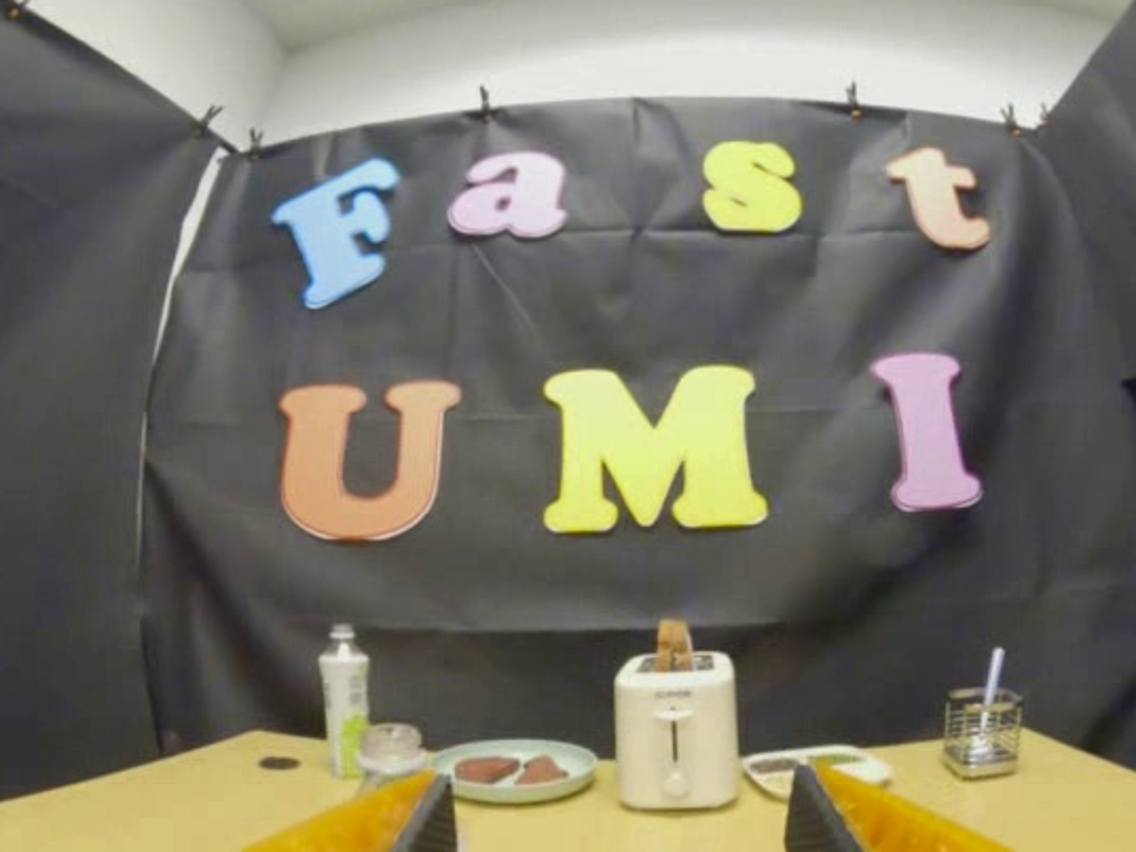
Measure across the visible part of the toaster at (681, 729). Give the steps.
Physical size ≈ 11.9 cm
Edges: (617, 733), (737, 727)
Apparent size = √((737 - 617)² + (733 - 727)²) = 120 px
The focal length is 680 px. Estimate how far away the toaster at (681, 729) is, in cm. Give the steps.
Depth = focal length · physical size / apparent size = 680 · 11.9 / 120 = 67.4 cm
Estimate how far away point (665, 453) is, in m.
1.04
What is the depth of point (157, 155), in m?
0.90
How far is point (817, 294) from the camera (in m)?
1.07
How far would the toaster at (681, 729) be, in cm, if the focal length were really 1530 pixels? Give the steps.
Depth = focal length · physical size / apparent size = 1530 · 11.9 / 120 = 151.7 cm
